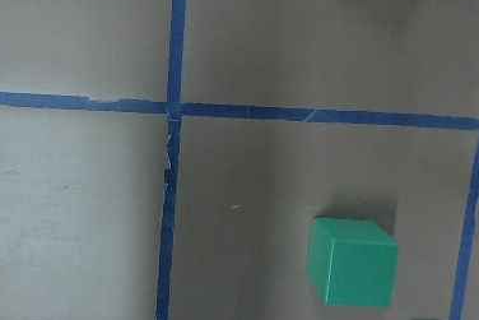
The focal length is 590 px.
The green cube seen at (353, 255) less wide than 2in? nope
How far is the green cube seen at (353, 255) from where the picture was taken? Around 41.5cm.
